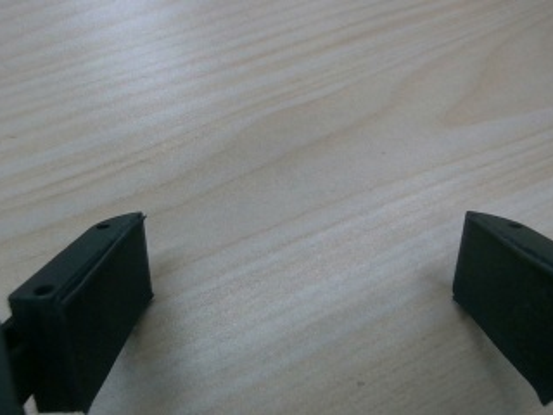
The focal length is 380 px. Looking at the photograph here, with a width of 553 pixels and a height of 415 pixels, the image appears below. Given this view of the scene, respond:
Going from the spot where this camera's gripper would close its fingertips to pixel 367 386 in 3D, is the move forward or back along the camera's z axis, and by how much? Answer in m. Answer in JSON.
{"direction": "back", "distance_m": 0.023}

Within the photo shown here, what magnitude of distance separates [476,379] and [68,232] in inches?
4.50

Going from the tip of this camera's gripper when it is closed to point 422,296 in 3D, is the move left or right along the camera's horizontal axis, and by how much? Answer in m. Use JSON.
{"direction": "right", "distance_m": 0.030}

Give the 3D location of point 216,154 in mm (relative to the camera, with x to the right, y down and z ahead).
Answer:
(-19, -17, 120)

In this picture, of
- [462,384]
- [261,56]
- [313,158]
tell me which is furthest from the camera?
[261,56]

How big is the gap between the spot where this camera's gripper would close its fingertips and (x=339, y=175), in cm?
2.0

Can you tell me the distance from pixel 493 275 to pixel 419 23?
120 mm

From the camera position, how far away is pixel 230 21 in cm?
15.3

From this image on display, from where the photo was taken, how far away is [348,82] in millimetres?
138

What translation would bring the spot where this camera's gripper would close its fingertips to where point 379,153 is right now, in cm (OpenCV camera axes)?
(2.4, -2.4, 1.0)

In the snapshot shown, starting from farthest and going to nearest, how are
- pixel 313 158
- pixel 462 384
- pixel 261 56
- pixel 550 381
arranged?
pixel 261 56, pixel 313 158, pixel 462 384, pixel 550 381

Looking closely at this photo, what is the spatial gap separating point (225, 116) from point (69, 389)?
93mm

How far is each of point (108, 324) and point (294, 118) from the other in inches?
3.45

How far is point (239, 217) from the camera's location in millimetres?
110

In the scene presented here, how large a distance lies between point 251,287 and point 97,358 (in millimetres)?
42

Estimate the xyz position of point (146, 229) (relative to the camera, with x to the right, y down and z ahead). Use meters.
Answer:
(-0.038, 0.006, 0.107)

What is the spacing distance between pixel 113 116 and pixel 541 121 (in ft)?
0.487

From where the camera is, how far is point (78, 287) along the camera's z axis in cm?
6.0

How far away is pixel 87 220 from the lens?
0.108m

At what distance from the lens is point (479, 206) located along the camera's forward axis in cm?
11.4

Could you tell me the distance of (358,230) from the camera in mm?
109

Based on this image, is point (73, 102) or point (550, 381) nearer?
point (550, 381)

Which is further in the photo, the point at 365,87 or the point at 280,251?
the point at 365,87

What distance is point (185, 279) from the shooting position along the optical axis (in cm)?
10.0

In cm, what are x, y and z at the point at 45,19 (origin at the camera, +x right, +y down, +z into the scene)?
(-9.5, -7.7, 15.1)

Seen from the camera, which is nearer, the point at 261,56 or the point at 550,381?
the point at 550,381

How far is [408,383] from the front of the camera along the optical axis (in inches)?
3.53
